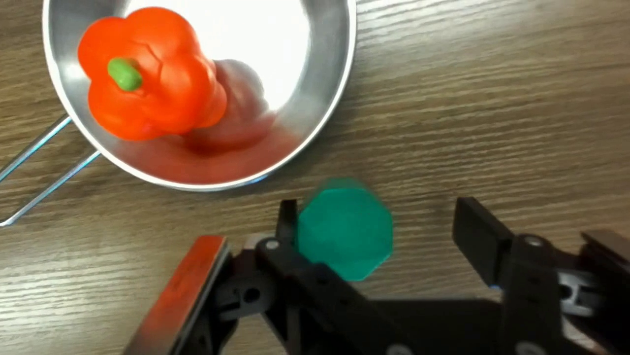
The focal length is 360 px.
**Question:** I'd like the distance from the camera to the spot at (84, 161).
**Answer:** approx. 18 centimeters

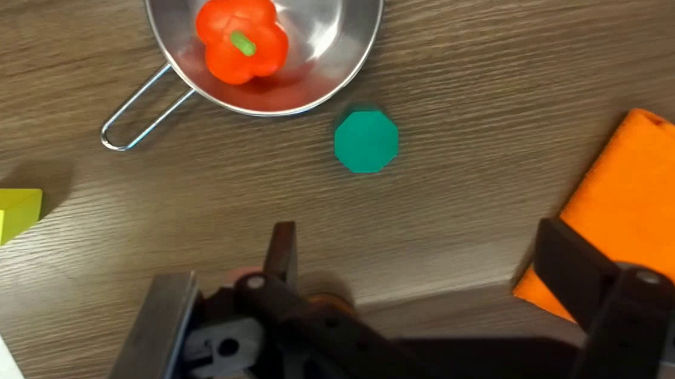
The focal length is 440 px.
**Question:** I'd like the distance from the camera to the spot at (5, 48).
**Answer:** approx. 30 centimeters

